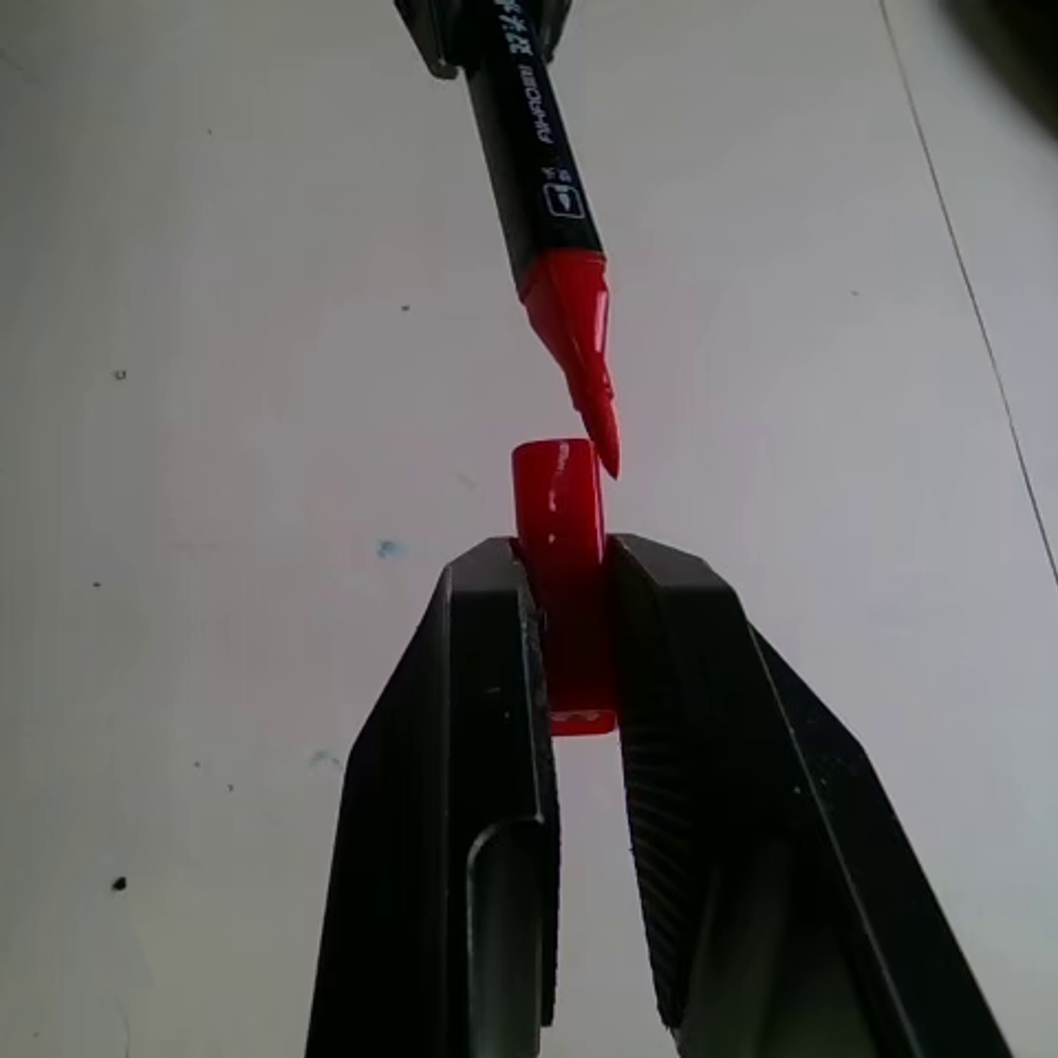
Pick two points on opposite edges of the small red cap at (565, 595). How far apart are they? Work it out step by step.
Actual size ≈ 3.3 cm
Edges: (553, 439), (577, 731)
Size in pixels = √((577 − 553)² + (731 − 439)²) = 293 px
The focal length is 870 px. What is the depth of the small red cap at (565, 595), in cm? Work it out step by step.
Distance from the camera = focal length × actual size ÷ size in pixels = 870 × 3.3 ÷ 293 = 9.8 cm
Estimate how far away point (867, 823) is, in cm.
6.1
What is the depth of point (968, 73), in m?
0.318
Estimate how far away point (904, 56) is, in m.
0.307
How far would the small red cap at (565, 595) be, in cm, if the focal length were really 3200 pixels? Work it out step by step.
Distance from the camera = focal length × actual size ÷ size in pixels = 3200 × 3.3 ÷ 293 = 36.0 cm
